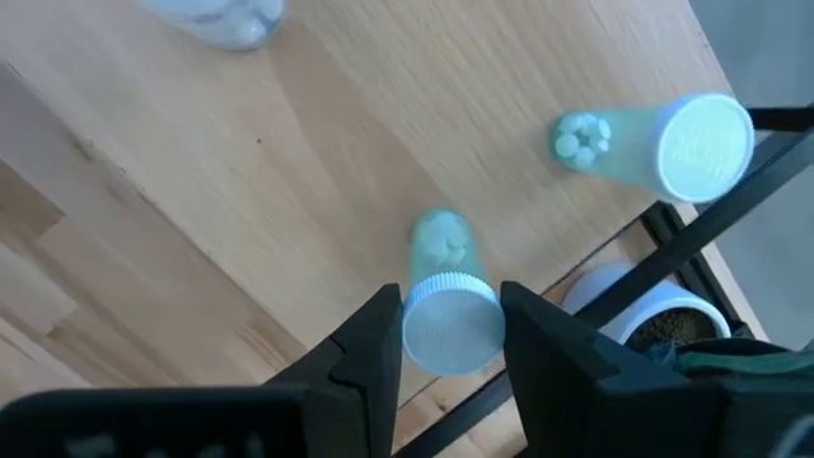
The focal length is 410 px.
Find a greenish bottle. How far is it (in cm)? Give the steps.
Position in the image: (445, 293)
Opposite edges: (408, 292), (495, 292)
Size in the image = 495 - 408 = 87 px
Real size ≈ 2.0 cm
Distance from the camera = focal length * real size / size in the image = 410 * 2.0 / 87 = 9.4 cm
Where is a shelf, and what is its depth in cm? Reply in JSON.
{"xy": [294, 167], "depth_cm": 14.7}
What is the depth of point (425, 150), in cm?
15.6
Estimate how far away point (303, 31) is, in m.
0.139
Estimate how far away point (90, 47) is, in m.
0.129
